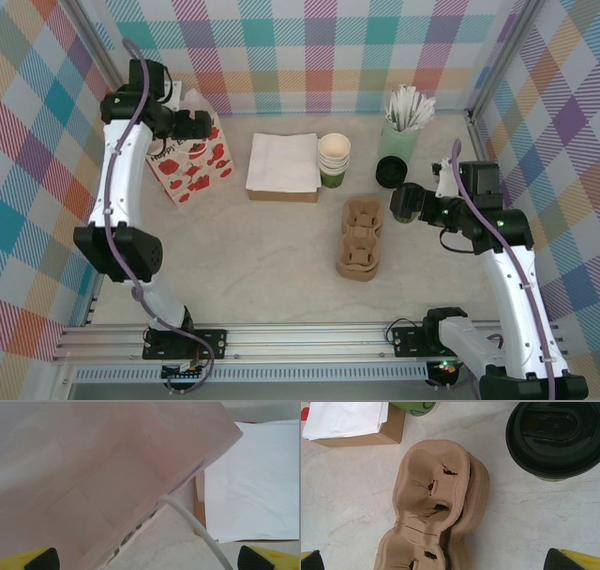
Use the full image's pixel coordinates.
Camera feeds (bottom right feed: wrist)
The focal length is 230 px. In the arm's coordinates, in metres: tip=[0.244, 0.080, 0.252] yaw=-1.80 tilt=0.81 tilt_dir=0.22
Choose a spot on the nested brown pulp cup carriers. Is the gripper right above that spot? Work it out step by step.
Nested brown pulp cup carriers: at (432, 528)
Spot straight below the gripper: (508, 542)
Offset right in the picture ≈ -0.066 m
Offset up in the picture ≈ 0.019 m
Picture right, in the arm's axes = (cos(yaw), sin(yaw)) = (cos(-1.80), sin(-1.80)) = (-0.227, -0.974)
Picture up, in the arm's axes = (-sin(yaw), cos(yaw)) = (0.974, -0.227)
Move = offset right · picture right + offset up · picture up = -0.066 · (-0.227, -0.974) + 0.019 · (0.974, -0.227) = (0.033, 0.060) m
Goal = tip + move = (0.244, 0.080) + (0.033, 0.060) = (0.277, 0.140) m
Length of the move = √(0.033² + 0.060²) = 0.068 m
Lined up (within 0.02 m)? 0.068 ≥ 0.02, so no
